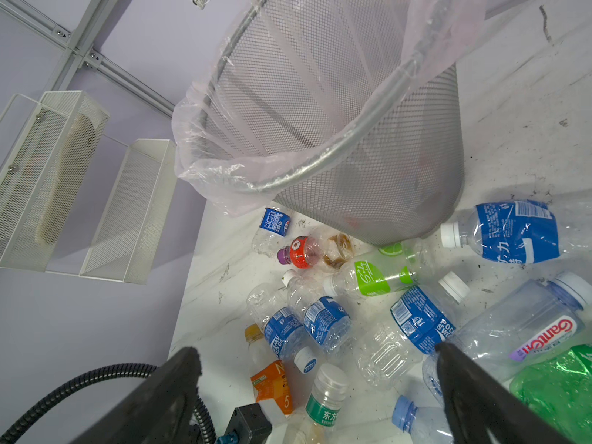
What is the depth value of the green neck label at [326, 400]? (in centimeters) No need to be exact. 31 cm
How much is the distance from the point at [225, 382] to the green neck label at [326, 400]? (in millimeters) 313 mm
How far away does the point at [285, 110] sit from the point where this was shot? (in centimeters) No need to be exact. 37 cm
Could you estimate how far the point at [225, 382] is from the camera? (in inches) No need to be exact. 21 in
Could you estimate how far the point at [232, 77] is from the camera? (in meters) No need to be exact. 0.31 m
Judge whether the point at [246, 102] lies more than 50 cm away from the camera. nope
